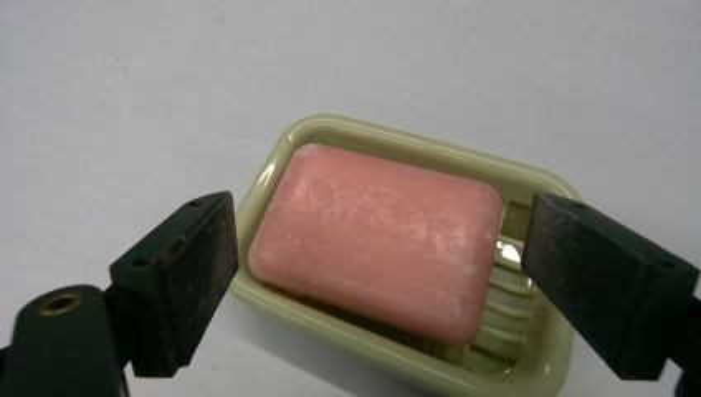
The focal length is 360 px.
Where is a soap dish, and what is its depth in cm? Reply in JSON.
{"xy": [515, 359], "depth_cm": 11.4}
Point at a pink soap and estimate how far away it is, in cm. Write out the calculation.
Pixel: (376, 239)
Edges: (273, 200), (488, 271)
Apparent size = √((488 − 273)² + (271 − 200)²) = 226 px
Physical size ≈ 7.4 cm
Depth = focal length × physical size ÷ apparent size = 360 × 7.4 ÷ 226 = 11.8 cm
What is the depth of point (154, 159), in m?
0.198
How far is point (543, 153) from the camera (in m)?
0.172
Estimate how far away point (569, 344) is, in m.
0.107
